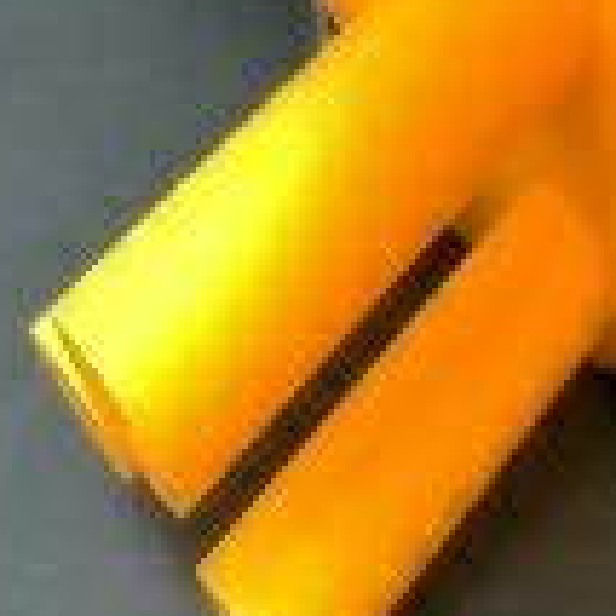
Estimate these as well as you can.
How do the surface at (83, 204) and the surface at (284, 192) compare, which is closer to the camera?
surface at (284, 192)
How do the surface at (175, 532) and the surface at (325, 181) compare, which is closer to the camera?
surface at (325, 181)
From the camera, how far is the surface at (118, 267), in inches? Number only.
3.7
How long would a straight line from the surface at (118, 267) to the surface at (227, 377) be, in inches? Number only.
0.5
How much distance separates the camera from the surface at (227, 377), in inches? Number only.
3.6
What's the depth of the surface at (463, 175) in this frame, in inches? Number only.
4.0
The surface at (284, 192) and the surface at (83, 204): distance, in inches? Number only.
3.4
